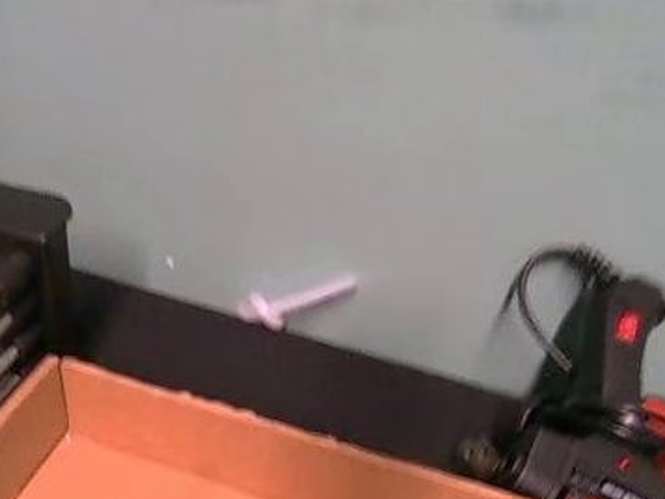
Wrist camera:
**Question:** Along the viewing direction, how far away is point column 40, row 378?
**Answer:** about 0.262 m

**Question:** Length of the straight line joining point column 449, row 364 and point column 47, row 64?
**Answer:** about 0.240 m

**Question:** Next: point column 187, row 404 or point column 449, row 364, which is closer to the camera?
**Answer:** point column 187, row 404

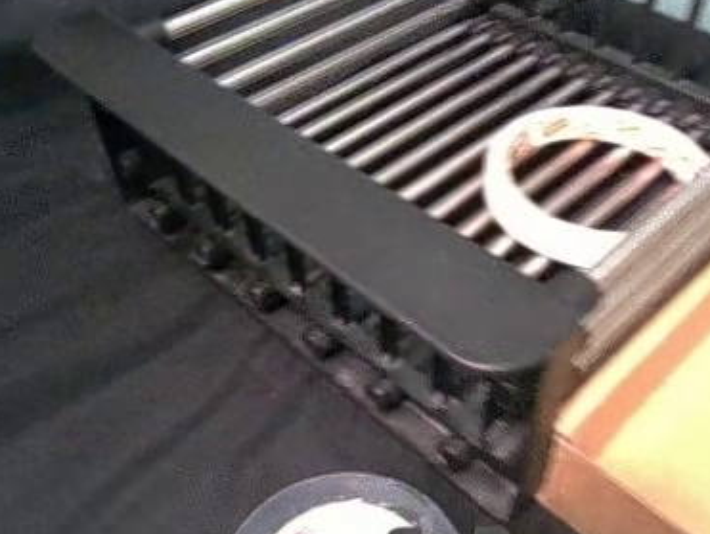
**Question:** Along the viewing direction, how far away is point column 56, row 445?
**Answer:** about 0.253 m

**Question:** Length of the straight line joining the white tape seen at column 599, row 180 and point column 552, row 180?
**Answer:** about 0.020 m

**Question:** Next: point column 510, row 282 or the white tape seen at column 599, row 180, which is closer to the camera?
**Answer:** point column 510, row 282

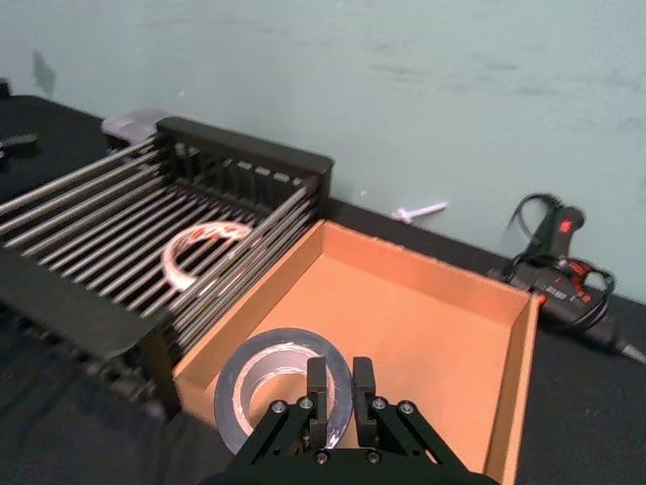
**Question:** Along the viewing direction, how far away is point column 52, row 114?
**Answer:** about 0.684 m

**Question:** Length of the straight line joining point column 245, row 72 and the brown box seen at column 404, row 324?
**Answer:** about 0.355 m

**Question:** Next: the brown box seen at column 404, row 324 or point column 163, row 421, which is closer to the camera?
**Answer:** point column 163, row 421

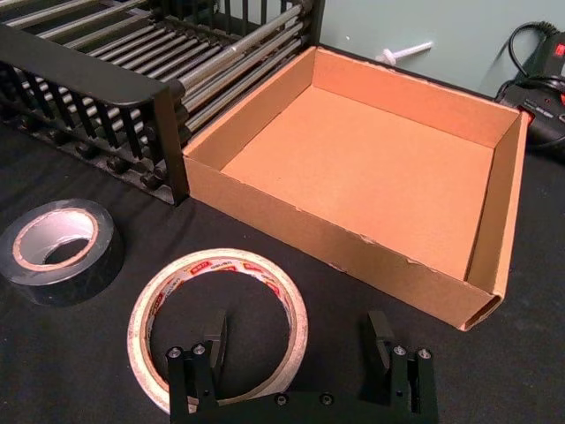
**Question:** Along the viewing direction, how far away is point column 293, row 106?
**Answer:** about 0.337 m

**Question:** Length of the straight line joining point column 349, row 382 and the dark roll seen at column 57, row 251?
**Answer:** about 0.188 m

